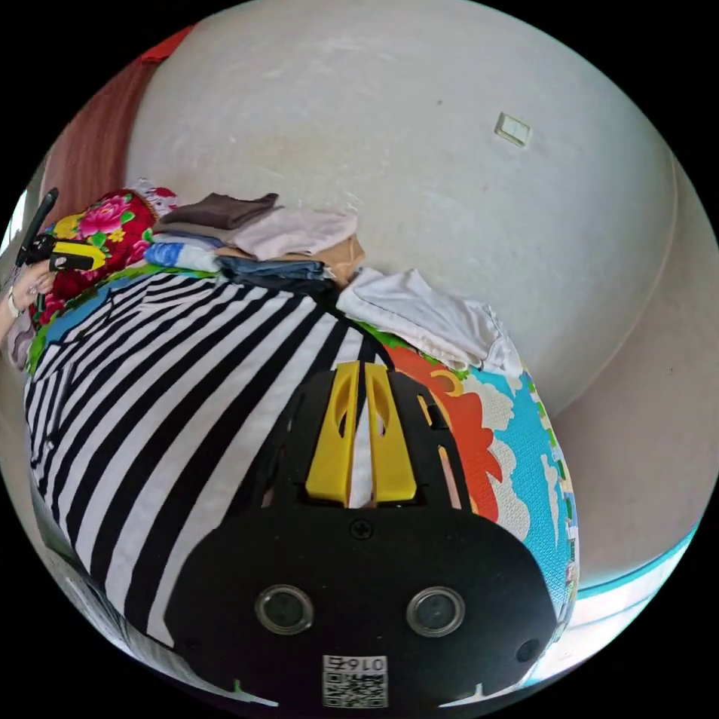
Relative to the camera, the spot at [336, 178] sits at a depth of 61.9 cm.
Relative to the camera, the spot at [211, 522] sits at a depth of 15.0 cm.
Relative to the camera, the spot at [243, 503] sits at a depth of 17.7 cm.
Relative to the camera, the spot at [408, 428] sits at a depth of 7.7 cm.
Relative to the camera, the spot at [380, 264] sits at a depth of 78.9 cm.
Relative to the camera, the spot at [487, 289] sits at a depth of 76.1 cm.
